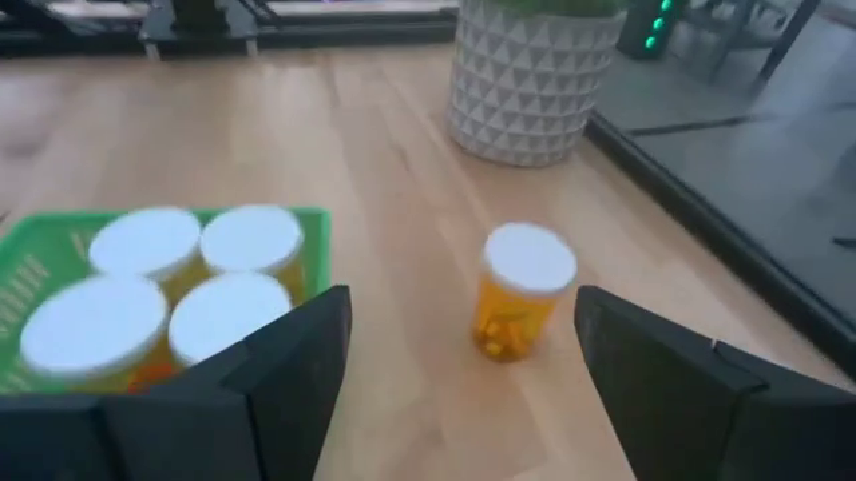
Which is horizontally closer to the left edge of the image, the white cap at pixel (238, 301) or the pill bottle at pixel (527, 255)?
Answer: The white cap.
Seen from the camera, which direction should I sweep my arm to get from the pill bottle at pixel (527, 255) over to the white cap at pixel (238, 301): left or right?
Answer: Left.
